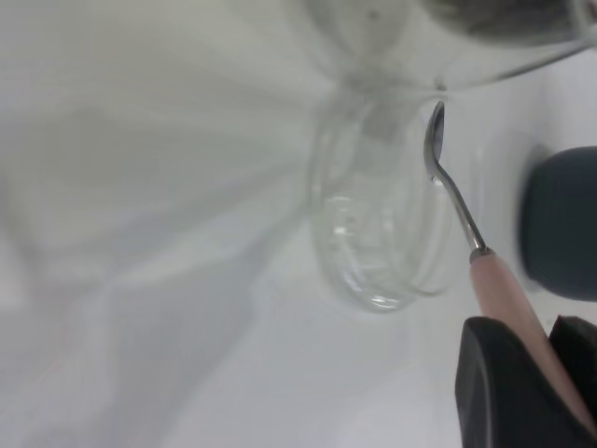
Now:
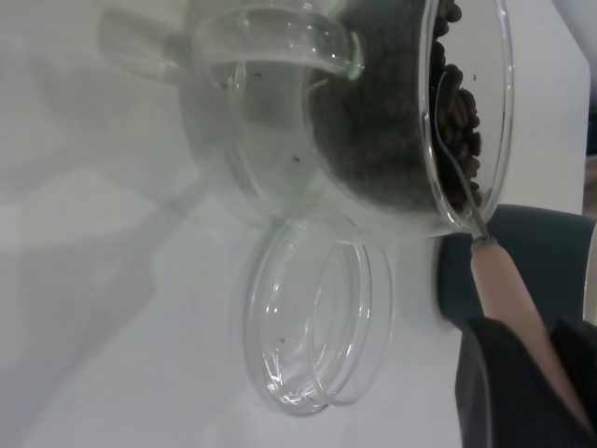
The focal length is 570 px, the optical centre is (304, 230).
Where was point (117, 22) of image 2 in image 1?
out of view
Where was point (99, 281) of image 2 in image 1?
[159, 64]
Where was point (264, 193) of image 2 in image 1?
[343, 44]
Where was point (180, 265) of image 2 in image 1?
[248, 87]
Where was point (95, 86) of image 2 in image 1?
out of view
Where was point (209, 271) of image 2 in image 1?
[279, 107]
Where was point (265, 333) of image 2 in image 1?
[337, 206]
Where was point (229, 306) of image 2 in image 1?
[300, 158]
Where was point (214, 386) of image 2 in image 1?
[279, 243]
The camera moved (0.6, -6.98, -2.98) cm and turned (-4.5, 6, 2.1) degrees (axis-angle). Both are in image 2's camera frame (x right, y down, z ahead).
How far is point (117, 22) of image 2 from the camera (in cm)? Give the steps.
Match in image 1: out of view, so can't triangulate
Depth ≈ 17.4 cm
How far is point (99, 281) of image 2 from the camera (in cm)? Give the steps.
Match in image 1: (159, 64)
Lens distortion: small
Corrected for the turn = (159, 64) rotated by (4.5, -6, -2.1) degrees = (81, 14)
Disparity in y = 14 - 281 = -267 px
Pixels from centre = 14 - 230 = -216 px
Depth = (focal length × move down - pixels from centre × move ahead) / disparity = (570 × (-6.98) - (-216) × (-2.98)) / (-267) = (-3978.6 - 643.68) / (-267) = -4622.28 / (-267) = 17.3 cm
